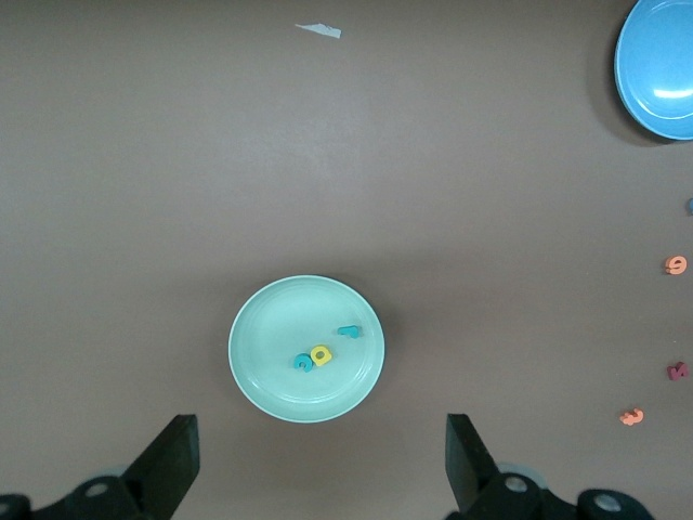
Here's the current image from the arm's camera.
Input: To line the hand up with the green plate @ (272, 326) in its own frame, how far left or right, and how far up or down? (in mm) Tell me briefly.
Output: Move the gripper 92 mm left and 52 mm down.
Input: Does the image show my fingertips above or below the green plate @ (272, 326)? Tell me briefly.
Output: In the image, the fingertips are below the green plate @ (272, 326).
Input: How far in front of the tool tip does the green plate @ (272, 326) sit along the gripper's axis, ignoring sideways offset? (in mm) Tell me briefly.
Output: 381 mm along the approach axis.
